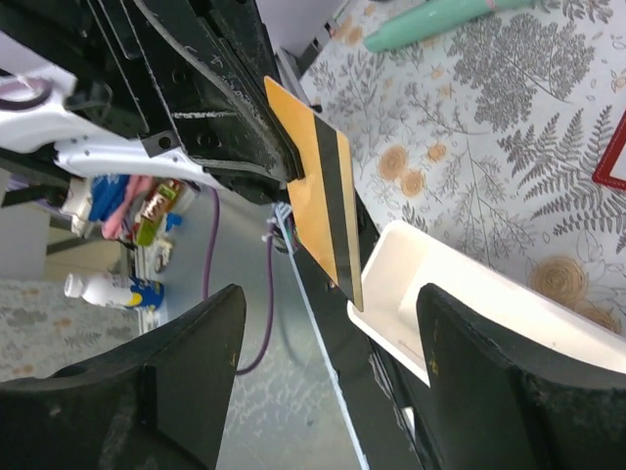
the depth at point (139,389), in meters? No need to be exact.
0.07 meters.
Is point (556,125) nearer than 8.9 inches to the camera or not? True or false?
False.
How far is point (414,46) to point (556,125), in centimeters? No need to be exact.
Best guess: 21 centimeters.
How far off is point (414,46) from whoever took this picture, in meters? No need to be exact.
Approximately 0.48 meters.
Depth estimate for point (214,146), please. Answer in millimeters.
211 millimeters, roughly.
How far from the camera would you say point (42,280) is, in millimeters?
The camera is 2115 millimeters from point (42,280).
